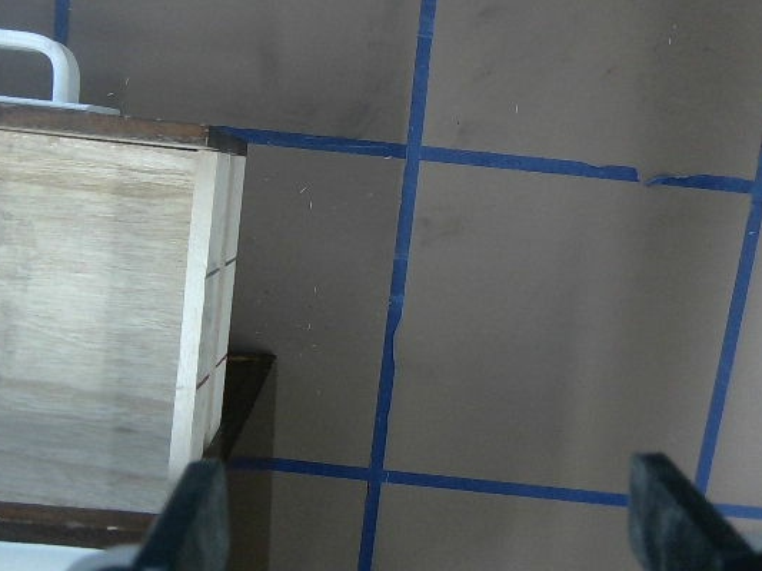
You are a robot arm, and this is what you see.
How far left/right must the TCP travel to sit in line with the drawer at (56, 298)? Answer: Around 17.9 cm left.
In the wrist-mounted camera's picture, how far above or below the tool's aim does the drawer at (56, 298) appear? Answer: I'd say 0.3 cm up.
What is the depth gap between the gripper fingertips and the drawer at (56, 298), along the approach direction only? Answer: 18.5 cm ahead.
